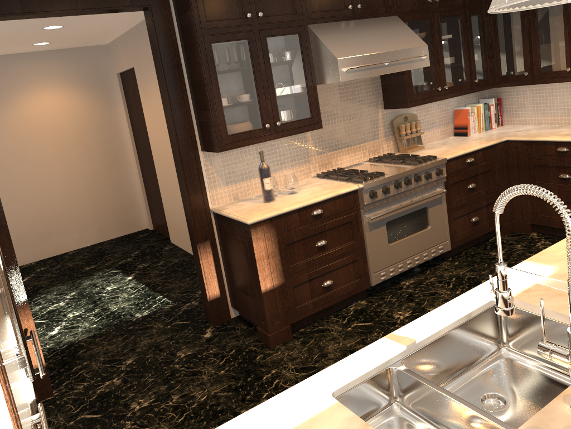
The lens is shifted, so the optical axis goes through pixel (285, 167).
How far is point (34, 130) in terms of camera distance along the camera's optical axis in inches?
244

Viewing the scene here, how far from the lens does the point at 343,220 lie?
3.62 m

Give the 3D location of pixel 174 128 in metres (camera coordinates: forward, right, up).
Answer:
(3.52, -0.80, 0.28)

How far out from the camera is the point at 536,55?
14.7 ft

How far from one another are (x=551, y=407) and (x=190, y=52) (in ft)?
9.56

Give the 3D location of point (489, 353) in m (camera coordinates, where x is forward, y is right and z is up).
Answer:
(1.72, 0.71, -0.65)

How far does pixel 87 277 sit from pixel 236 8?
3537 mm

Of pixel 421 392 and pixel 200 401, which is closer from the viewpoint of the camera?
pixel 421 392

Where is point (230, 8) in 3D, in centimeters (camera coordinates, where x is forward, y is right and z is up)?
(337, -38, 109)

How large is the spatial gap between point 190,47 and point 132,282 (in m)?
2.72

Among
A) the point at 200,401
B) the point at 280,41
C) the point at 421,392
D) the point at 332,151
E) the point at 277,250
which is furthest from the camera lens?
the point at 332,151

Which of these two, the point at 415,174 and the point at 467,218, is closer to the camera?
the point at 415,174

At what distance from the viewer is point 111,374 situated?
334 centimetres

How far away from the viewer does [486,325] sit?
170 cm

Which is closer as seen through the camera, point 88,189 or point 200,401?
point 200,401

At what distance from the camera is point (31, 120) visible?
20.3ft

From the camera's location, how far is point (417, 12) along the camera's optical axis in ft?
14.1

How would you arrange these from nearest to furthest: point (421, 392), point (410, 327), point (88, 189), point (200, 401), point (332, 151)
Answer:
point (421, 392)
point (410, 327)
point (200, 401)
point (332, 151)
point (88, 189)

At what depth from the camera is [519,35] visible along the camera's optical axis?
4.56m

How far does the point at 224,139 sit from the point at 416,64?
1669 millimetres

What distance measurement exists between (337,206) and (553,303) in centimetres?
204

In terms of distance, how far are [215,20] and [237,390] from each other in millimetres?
2352

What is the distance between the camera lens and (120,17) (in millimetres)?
4746
